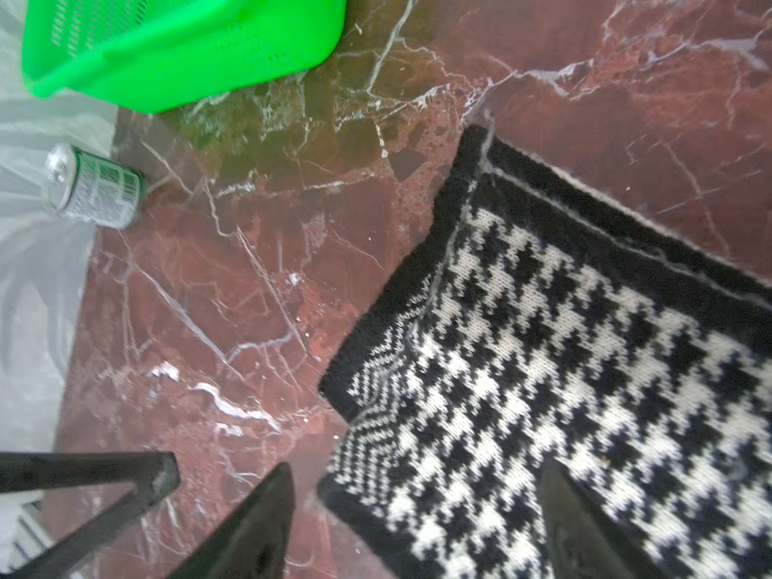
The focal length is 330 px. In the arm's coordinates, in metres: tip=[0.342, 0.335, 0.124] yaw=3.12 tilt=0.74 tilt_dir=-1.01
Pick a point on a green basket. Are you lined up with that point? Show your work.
Green basket: at (266, 33)
Spot straight below the gripper: (494, 412)
Gap right in the picture ≈ -0.147 m
Gap up in the picture ≈ 0.242 m
Picture right, in the arm's axes = (cos(yaw), sin(yaw)) = (cos(3.12), sin(3.12)) = (-1.000, 0.022)
Picture up, in the arm's axes = (-sin(yaw), cos(yaw)) = (-0.022, -1.000)
Move = gap right · picture right + gap up · picture up = -0.147 · (-1.000, 0.022) + 0.242 · (-0.022, -1.000) = (0.142, -0.245) m
Target = tip + move = (0.342, 0.335) + (0.142, -0.245) = (0.484, 0.090) m
Distance to move = √(0.142² + (-0.245)²) = 0.283 m
Lined up (within 0.02 m)? 0.283 ≥ 0.02, so no
